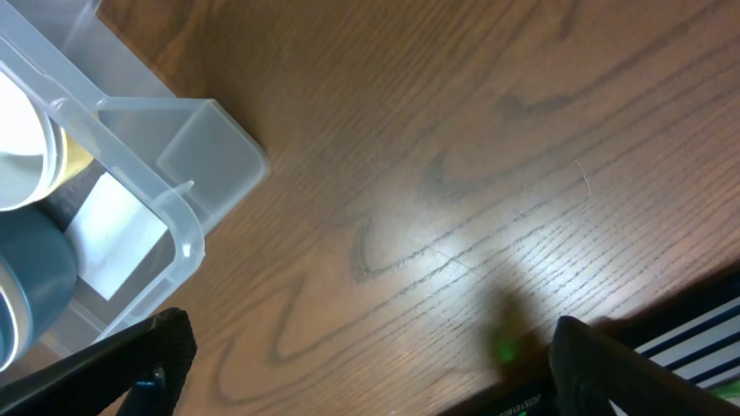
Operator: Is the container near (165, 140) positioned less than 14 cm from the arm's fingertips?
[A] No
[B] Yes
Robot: A
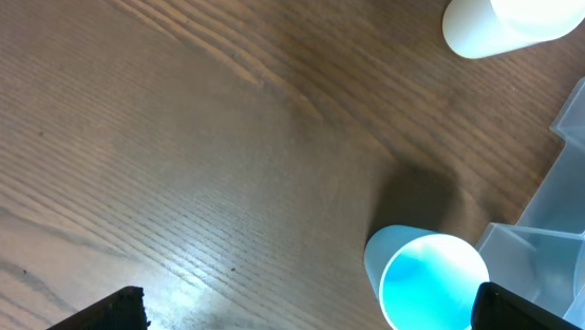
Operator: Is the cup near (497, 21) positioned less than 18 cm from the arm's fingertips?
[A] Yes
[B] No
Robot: B
